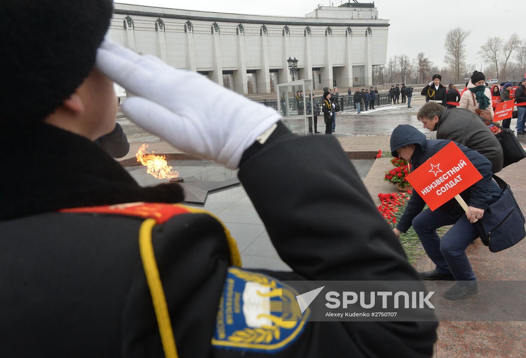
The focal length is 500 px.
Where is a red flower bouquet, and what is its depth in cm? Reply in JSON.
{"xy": [398, 174], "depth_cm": 491.9}
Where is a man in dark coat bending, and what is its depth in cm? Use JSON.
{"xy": [446, 212], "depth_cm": 314.4}
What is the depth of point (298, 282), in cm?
150.7
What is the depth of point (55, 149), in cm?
146.2
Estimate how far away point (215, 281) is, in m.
1.462
